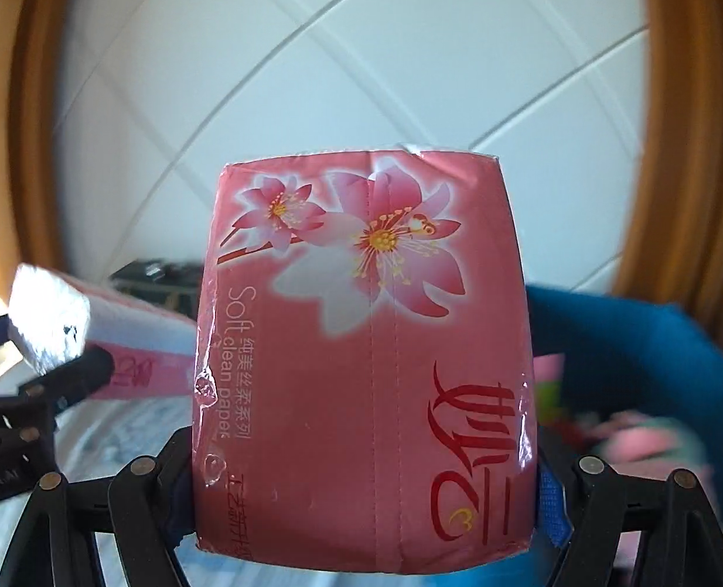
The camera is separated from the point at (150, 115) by 688 mm.
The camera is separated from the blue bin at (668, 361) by 483 mm.
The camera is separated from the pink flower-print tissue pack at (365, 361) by 85 mm.
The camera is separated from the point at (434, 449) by 76 mm.
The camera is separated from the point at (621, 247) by 682 mm.
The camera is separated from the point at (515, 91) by 606 mm.
